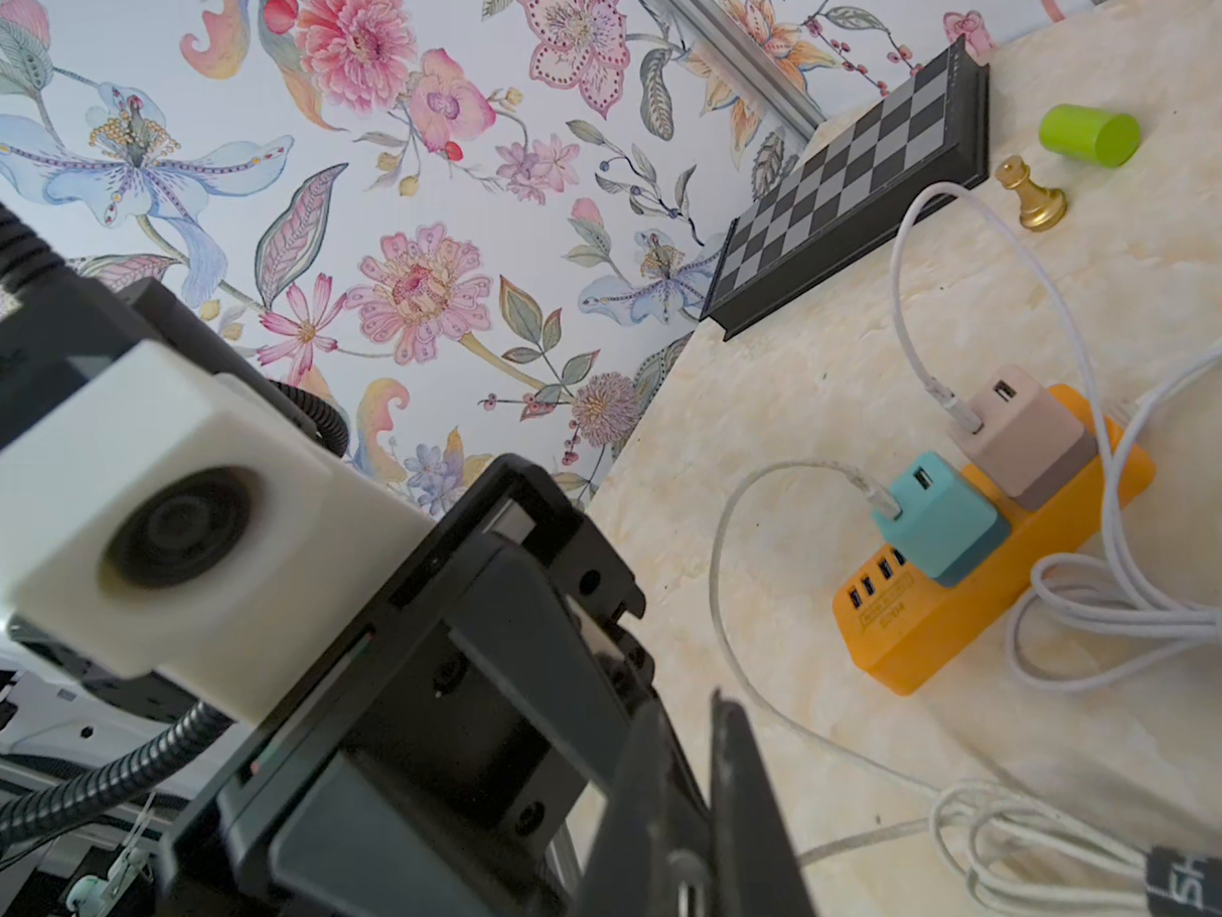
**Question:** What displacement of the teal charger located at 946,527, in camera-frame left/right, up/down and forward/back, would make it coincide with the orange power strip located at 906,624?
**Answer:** left: 9 millimetres / down: 48 millimetres / forward: 25 millimetres

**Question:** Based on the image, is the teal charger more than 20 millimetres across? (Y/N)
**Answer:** Y

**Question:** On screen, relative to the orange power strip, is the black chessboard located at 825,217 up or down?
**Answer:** up

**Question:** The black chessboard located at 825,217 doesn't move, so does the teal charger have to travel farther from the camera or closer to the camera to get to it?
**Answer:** farther

